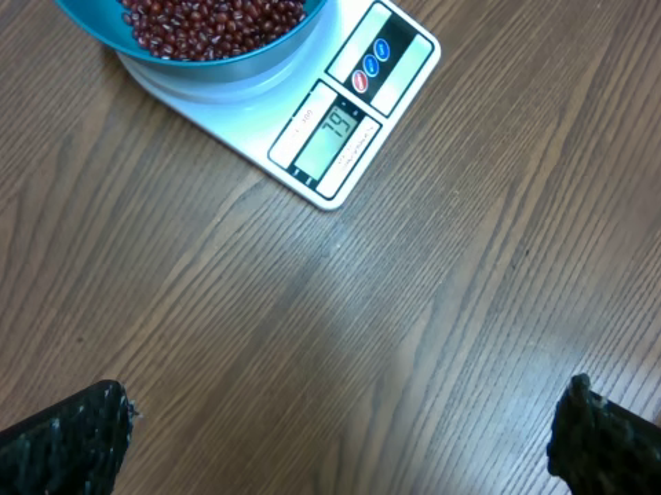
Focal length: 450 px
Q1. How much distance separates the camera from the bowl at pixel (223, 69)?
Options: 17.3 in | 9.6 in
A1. 9.6 in

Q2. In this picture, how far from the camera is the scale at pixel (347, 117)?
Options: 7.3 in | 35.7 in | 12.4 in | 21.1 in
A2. 12.4 in

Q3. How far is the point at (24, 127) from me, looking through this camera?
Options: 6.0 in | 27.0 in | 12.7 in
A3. 12.7 in

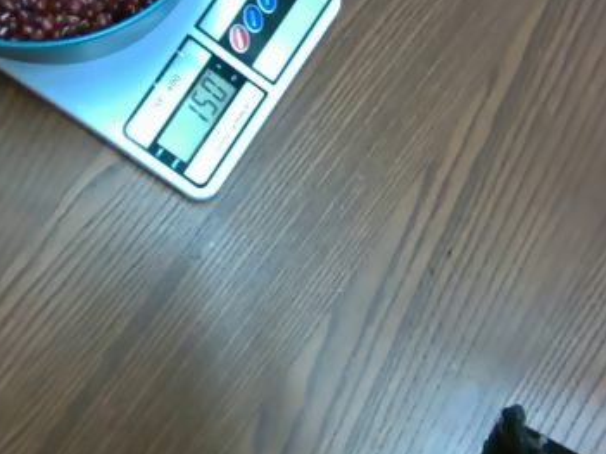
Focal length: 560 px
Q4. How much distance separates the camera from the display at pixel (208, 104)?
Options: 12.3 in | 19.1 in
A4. 12.3 in

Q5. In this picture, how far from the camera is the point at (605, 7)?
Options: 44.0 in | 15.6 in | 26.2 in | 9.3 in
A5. 15.6 in

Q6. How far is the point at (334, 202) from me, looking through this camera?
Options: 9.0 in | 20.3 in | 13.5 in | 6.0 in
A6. 13.5 in

